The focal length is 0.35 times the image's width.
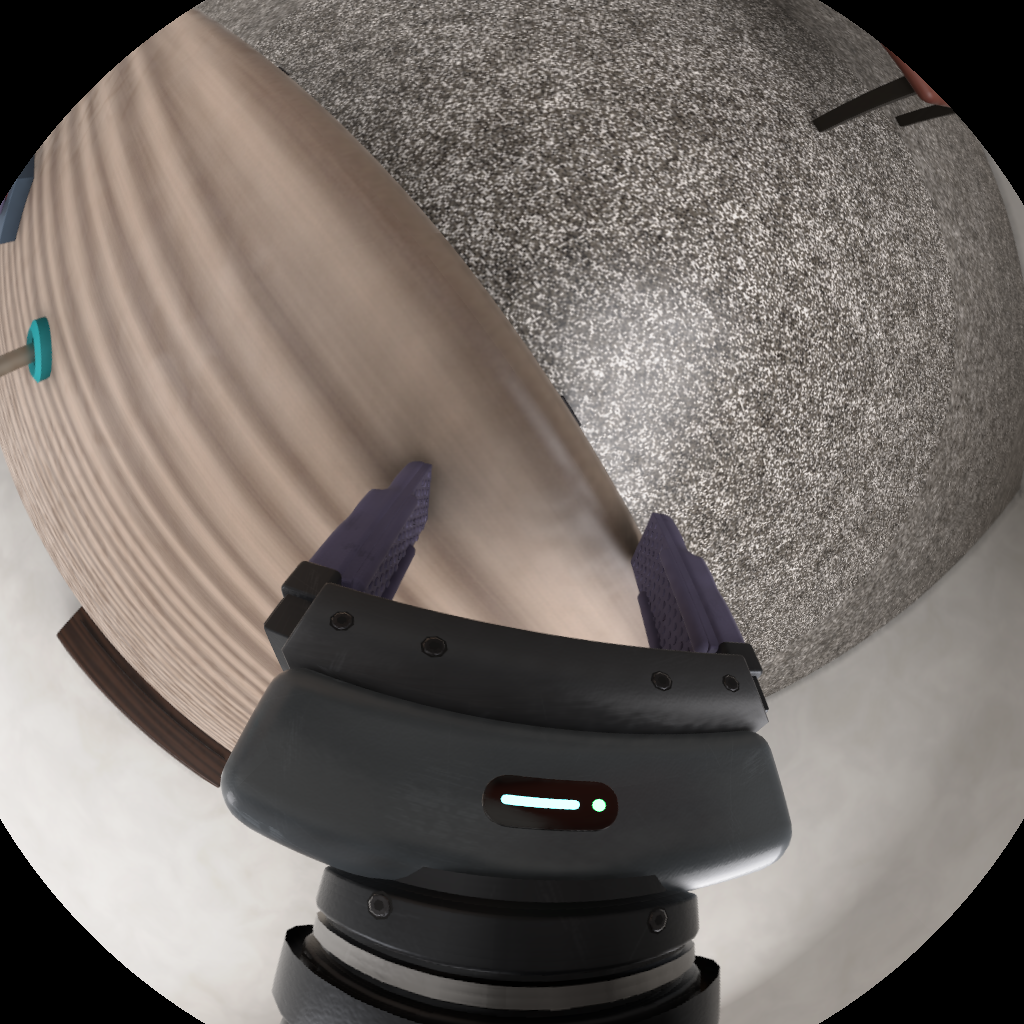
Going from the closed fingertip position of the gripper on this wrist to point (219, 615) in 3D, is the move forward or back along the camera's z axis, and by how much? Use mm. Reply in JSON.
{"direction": "forward", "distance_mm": 77}

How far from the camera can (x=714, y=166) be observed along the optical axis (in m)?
0.485

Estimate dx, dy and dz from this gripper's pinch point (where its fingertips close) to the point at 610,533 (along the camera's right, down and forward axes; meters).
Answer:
(0.033, 0.008, 0.003)

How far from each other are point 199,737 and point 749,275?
2774 millimetres

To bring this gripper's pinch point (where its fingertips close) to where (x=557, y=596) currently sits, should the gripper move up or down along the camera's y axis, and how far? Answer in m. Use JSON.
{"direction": "down", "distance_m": 0.041}

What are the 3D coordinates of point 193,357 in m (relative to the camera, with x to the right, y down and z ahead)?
(-0.167, -0.081, 0.124)

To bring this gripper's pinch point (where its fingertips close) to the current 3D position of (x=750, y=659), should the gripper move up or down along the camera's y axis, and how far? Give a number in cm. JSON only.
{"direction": "down", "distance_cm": 3.8}

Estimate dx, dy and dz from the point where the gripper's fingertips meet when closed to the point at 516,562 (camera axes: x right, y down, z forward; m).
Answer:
(-0.009, 0.022, 0.013)

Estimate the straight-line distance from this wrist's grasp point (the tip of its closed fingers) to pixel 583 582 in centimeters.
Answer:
4.3

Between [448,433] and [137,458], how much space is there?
0.821 ft

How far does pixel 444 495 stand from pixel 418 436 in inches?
1.10

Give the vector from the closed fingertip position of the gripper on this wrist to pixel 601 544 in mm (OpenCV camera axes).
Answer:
(29, 13, 5)

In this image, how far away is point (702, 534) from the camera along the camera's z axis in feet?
3.285

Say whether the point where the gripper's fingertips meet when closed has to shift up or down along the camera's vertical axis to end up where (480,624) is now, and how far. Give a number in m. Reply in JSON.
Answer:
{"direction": "down", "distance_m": 0.020}

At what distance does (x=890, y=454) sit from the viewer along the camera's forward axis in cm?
76.5

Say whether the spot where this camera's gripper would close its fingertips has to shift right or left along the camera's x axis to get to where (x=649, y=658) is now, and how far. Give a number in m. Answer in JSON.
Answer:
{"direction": "right", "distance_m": 0.016}

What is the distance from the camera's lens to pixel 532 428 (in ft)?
0.442

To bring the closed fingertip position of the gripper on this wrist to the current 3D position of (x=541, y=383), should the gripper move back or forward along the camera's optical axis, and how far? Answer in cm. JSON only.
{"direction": "back", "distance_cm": 2.1}

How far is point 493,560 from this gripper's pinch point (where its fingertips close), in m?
0.032

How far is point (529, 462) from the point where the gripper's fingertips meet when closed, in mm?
25
